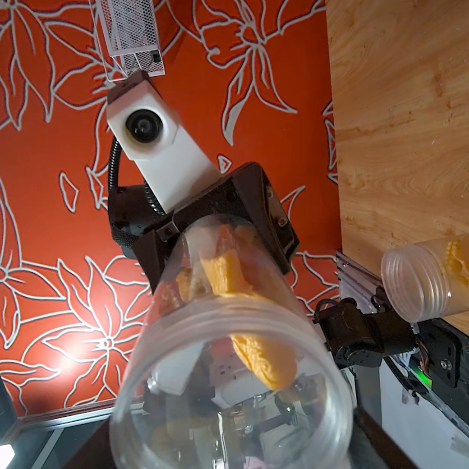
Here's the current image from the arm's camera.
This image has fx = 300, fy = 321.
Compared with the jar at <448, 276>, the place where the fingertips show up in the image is lower.
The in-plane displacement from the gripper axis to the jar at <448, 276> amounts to 171 millimetres right and 40 millimetres down.
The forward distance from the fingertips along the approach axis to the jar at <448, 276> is 155 millimetres.
